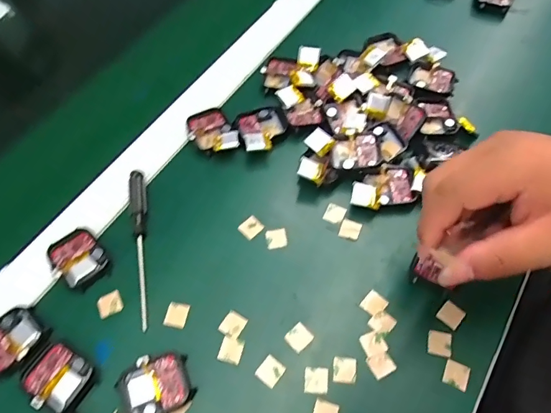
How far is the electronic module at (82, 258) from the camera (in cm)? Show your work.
Edge pixels: (58, 240), (92, 281)
Real size parallel to the image plane ≈ 4.1 cm
Apparent size = √((92 - 58)² + (281 - 240)²) = 53 px
Focal length ≈ 430 px
Depth = focal length × real size / apparent size = 430 × 4.1 / 53 = 33.3 cm
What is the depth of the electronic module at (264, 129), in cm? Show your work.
Edge pixels: (240, 136), (286, 121)
Real size parallel to the image plane ≈ 4.3 cm
Apparent size = √((286 - 240)² + (136 - 121)²) = 48 px
Depth = focal length × real size / apparent size = 430 × 4.3 / 48 = 38.5 cm
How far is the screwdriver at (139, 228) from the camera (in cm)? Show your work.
Edge pixels: (142, 173), (142, 331)
Real size parallel to the image plane ≈ 12.4 cm
Apparent size = 331 - 173 = 158 px
Depth = focal length × real size / apparent size = 430 × 12.4 / 158 = 33.7 cm
